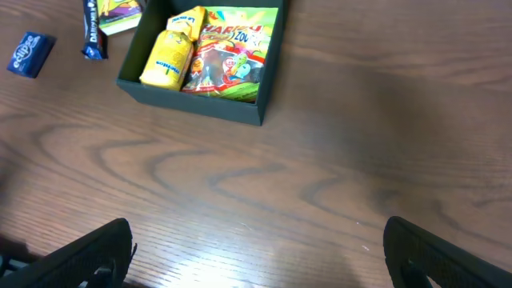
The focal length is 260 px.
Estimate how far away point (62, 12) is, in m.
0.481
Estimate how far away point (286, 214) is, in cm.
36.0
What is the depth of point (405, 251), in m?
0.079
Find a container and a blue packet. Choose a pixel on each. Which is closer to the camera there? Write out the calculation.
Container: at (193, 102), depth ≈ 36.3 cm
Blue packet: at (31, 53), depth ≈ 43.4 cm
Comparison: 36.3 < 43.4
Closer: container
